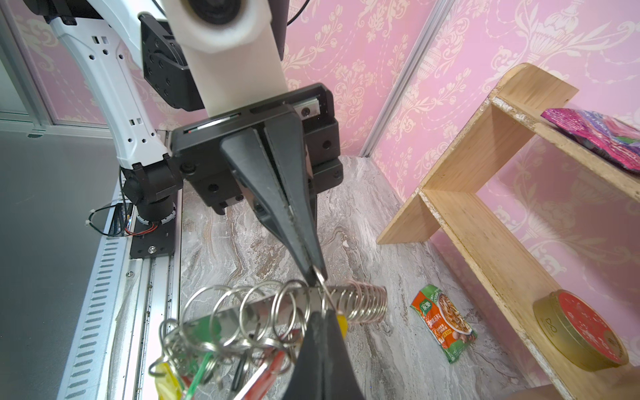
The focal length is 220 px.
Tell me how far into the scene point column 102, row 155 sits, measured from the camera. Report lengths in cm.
Approximately 54.8 cm
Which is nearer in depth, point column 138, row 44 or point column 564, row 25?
Point column 138, row 44
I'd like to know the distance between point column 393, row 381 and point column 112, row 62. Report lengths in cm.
Approximately 68.5 cm
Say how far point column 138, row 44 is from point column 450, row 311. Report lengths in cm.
Approximately 74.1 cm
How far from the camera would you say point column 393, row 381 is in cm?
Approximately 43.2 cm
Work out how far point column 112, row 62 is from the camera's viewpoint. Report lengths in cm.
Approximately 32.4 cm
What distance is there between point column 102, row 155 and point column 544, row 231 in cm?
Approximately 106.7 cm
